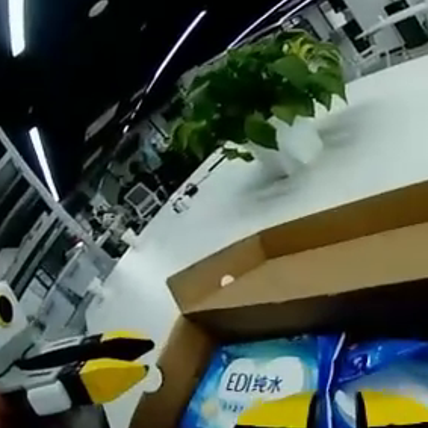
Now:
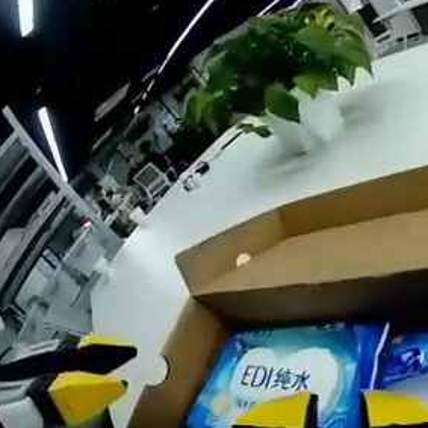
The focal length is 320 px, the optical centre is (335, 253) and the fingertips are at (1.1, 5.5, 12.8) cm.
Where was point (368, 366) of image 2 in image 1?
[326, 370]
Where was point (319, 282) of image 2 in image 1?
[292, 299]
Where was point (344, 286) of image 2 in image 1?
[311, 302]
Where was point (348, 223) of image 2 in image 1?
[321, 245]
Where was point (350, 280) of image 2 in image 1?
[316, 297]
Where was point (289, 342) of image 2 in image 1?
[265, 352]
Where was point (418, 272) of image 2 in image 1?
[367, 290]
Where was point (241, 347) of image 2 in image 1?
[226, 357]
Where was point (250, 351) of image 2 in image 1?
[234, 361]
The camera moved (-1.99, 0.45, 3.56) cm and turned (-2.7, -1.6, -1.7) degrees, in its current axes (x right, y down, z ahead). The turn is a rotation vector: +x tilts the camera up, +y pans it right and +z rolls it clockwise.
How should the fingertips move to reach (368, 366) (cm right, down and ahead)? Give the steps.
In image 1: (326, 370)
Lens distortion: too large to triangulate
Depth by eye ≈ 16.5 cm
Right of the camera ≈ 1.8 cm
Down from the camera ≈ 6.2 cm
From the fingertips = (right, down, depth) - fingertips = (1.8, 6.2, 16.5) - (1.1, 5.5, 12.8) = (0.7, 0.7, 3.7) cm
Would closing now pinch that exact spot? no
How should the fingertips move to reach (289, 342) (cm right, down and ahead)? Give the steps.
In image 1: (265, 352)
Lens distortion: too large to triangulate
Depth by eye ≈ 22.2 cm
Right of the camera ≈ -3.3 cm
Down from the camera ≈ 6.4 cm
From the fingertips = (right, down, depth) - fingertips = (-3.3, 6.4, 22.2) - (1.1, 5.5, 12.8) = (-4.4, 0.9, 9.4) cm
Would closing now pinch that exact spot? no
